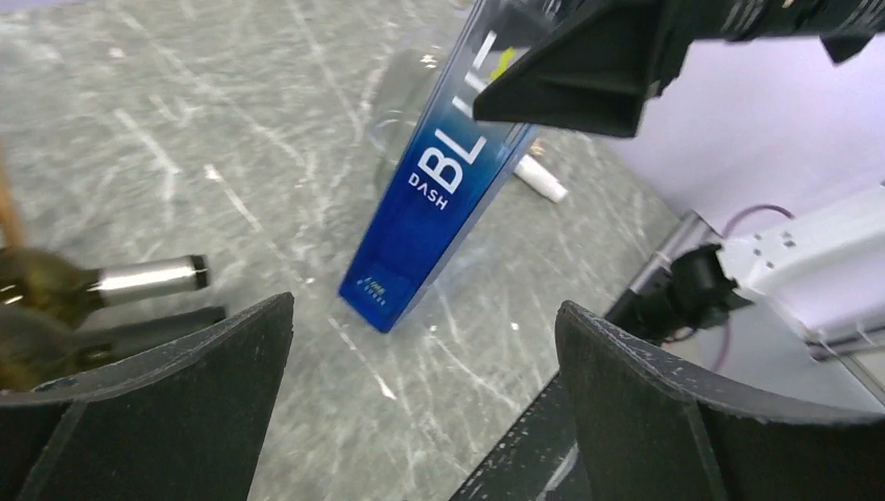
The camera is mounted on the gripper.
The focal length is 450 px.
**Which way must you shift to be aligned with the bottle seen at [47, 286]: left or right?**
left

**Tell me how much farther the gripper must advance to line up with the bottle seen at [47, 286].**
around 8.9 cm

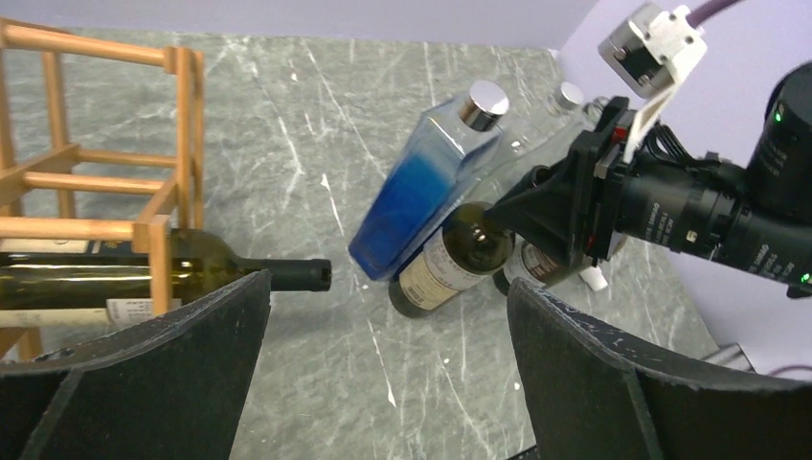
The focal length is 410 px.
**Which way must you shift to be aligned with the light wooden wine rack seen at [43, 172]: left or right?**
left

**Tell me how much farther the gripper must advance to line up with the light wooden wine rack seen at [43, 172].**
around 16.8 cm

